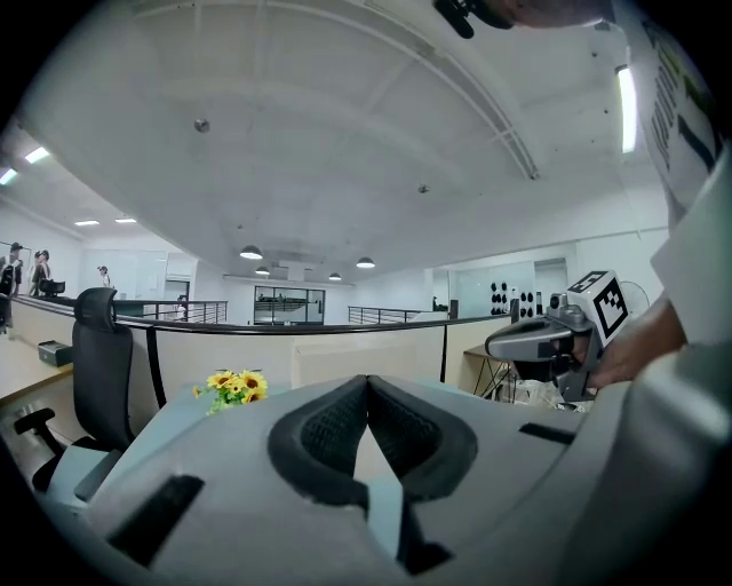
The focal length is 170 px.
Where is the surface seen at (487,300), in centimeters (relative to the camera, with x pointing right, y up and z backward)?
(368.3, -33.7, -448.6)

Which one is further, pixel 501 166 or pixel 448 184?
pixel 448 184

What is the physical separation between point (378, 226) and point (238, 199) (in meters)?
3.828

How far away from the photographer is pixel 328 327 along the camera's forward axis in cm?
89.5

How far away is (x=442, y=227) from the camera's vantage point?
12.730 ft

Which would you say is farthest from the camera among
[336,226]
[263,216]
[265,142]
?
[336,226]

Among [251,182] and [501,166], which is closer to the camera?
[501,166]

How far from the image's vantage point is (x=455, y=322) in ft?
4.622

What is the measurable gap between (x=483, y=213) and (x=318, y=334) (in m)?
3.889

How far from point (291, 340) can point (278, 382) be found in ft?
0.726

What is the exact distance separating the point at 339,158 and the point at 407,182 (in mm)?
1466

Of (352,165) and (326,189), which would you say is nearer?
(352,165)

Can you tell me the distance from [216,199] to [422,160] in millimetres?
4516

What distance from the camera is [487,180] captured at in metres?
2.684

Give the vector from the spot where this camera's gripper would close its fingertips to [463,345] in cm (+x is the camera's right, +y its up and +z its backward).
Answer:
(91.8, -46.8, -132.1)

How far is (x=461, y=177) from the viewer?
2.763 metres

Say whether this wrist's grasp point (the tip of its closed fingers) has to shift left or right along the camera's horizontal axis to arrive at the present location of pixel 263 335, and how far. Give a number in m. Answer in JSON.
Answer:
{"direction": "left", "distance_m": 0.470}

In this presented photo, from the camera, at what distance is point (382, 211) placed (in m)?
4.290

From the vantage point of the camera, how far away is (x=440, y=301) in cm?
542.3

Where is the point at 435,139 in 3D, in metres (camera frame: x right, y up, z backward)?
(1.098, 2.326, -2.047)

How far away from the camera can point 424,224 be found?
435.2 centimetres

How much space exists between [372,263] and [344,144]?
3070mm

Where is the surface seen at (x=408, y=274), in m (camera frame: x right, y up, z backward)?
(1.457, 0.493, -5.497)

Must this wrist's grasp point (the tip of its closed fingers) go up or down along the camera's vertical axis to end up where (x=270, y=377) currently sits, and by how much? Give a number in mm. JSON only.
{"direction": "down", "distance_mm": 366}

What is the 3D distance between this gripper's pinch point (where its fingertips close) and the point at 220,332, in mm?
842

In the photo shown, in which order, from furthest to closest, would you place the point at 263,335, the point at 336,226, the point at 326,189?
the point at 336,226, the point at 326,189, the point at 263,335

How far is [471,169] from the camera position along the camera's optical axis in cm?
253.0
